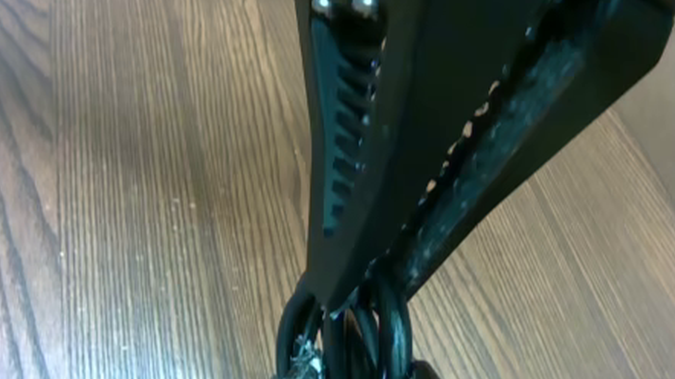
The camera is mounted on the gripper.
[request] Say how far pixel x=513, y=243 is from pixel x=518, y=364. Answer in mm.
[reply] 98 mm.
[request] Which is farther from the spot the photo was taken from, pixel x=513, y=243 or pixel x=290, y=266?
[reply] Pixel x=513, y=243.
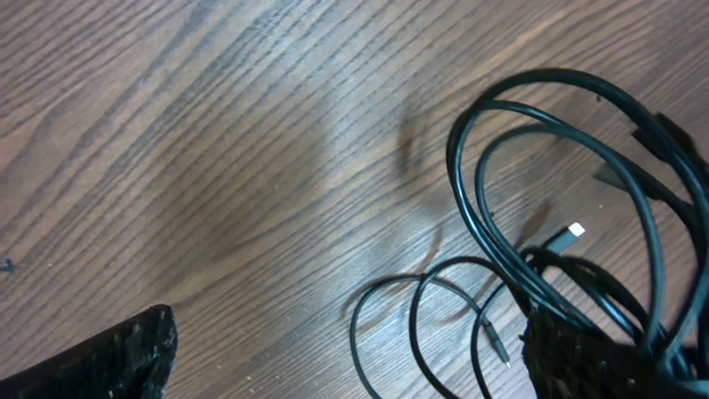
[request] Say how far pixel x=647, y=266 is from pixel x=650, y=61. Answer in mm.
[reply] 160 mm.
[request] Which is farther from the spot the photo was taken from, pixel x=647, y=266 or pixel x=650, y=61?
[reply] Pixel x=647, y=266.
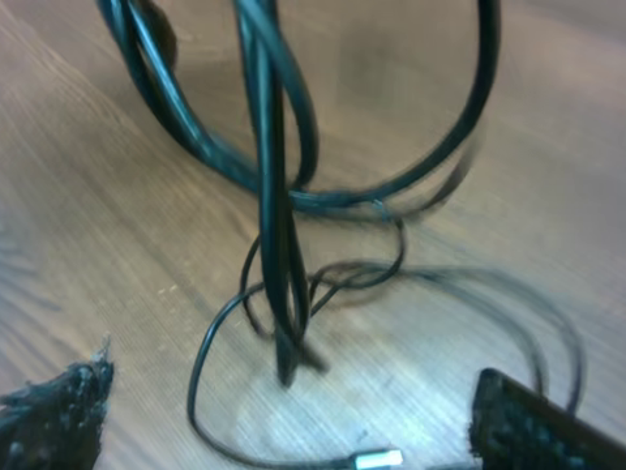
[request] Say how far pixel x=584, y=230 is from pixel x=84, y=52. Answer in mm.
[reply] 562 mm.
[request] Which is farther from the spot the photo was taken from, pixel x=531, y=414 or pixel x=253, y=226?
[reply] Pixel x=253, y=226.
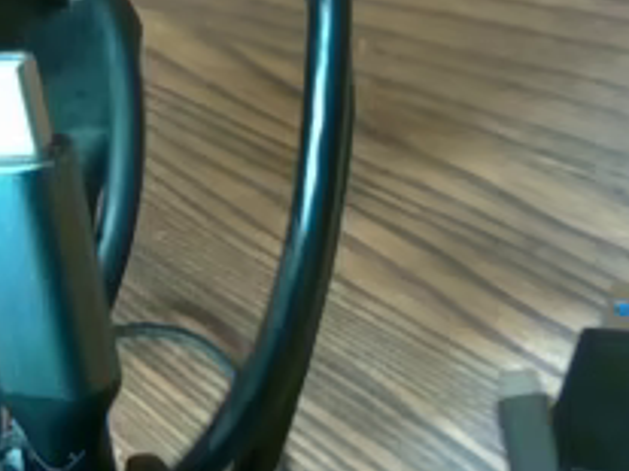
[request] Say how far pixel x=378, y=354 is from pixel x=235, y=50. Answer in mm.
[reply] 109 mm.
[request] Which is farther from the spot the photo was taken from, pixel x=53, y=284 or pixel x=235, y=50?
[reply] Pixel x=235, y=50.
